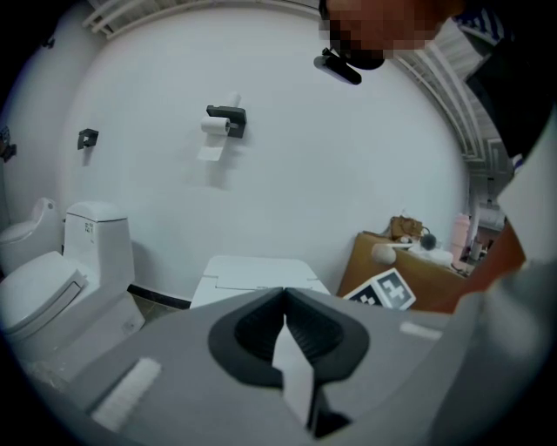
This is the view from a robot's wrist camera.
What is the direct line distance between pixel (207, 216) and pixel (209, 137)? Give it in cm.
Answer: 36.7 centimetres.
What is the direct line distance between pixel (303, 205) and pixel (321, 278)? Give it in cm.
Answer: 47.4 centimetres.
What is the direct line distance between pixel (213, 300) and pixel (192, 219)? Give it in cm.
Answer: 44.6 centimetres.
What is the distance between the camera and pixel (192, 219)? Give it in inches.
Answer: 22.6 inches.
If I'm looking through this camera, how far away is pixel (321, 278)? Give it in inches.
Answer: 30.2 inches.
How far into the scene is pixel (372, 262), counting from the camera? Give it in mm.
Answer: 579 millimetres.
